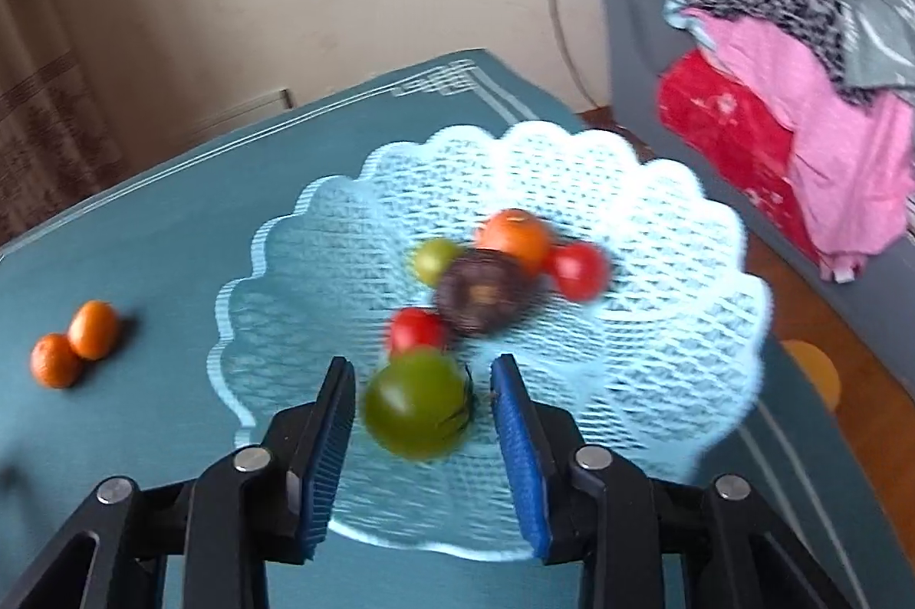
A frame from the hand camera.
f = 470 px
### If the arm adds an item to the left end of the row formed by the green tomato located at [416, 405] and the orange fruit located at [92, 332], which one does it go next to, the green tomato located at [416, 405] or the orange fruit located at [92, 332]?
the orange fruit

### With x growing to the right, is centre_x minus the orange fruit located at [92, 332]'s x less than zero?
no

### If a hand at the photo's centre reaches for the pale blue lattice basket located at [655, 367], does it go left or right?
right

